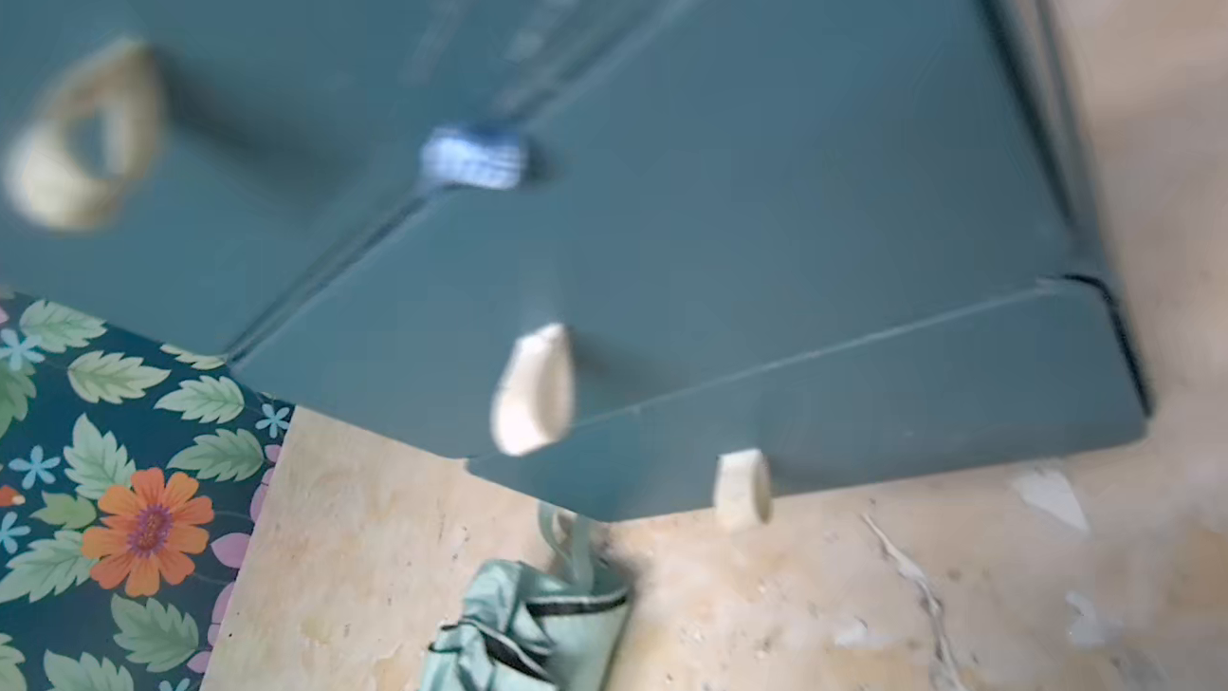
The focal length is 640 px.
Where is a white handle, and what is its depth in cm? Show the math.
Position in the image: (535, 387)
Edge pixels: (532, 331), (532, 452)
Size in the image = 452 - 331 = 121 px
Actual size ≈ 2.4 cm
Distance from the camera = focal length × actual size / size in the image = 640 × 2.4 / 121 = 12.7 cm
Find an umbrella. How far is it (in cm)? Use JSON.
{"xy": [537, 664], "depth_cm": 21.2}
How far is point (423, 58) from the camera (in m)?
0.078
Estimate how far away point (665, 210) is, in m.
0.095
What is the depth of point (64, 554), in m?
0.541
